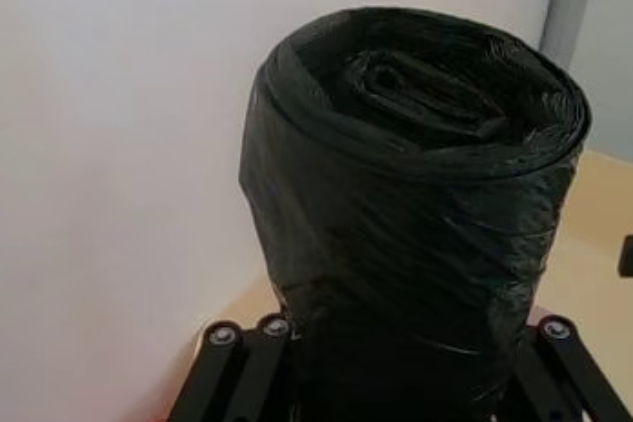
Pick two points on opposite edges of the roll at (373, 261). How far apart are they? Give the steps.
Actual size ≈ 7.5 cm
Edges: (327, 414), (449, 17)
Size in the image = √((449 - 327)² + (414 - 17)²) = 415 px
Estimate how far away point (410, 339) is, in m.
0.114
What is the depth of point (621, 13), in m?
0.799
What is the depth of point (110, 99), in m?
0.239
